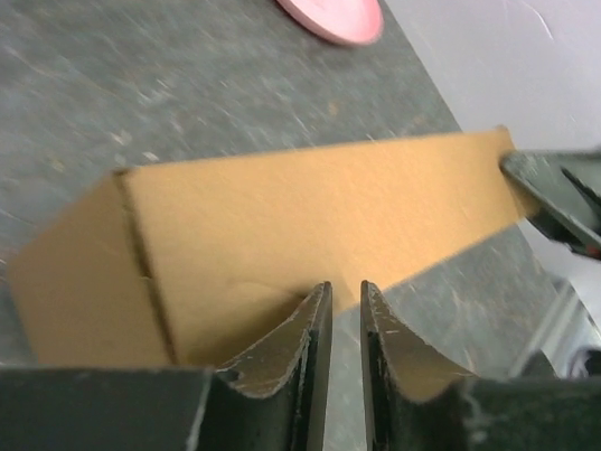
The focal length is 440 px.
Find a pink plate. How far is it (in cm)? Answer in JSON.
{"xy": [334, 2], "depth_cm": 58.3}
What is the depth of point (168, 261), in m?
0.124
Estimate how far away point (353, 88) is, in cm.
54.3
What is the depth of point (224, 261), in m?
0.136
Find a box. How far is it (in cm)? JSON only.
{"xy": [177, 261], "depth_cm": 12.6}
